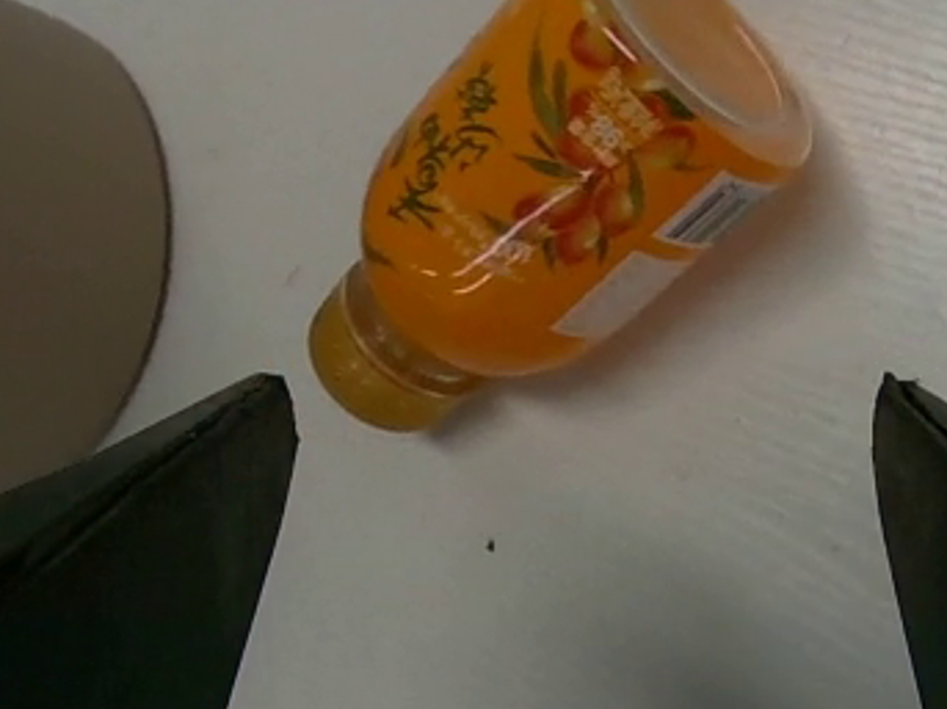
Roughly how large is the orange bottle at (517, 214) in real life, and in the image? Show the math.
Actual size ≈ 12.3 cm
Edges: (333, 399), (729, 3)
Size in pixels = √((729 - 333)² + (399 - 3)²) = 560 px
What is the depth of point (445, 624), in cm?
27.1
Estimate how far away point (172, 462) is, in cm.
10.9
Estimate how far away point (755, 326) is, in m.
0.246
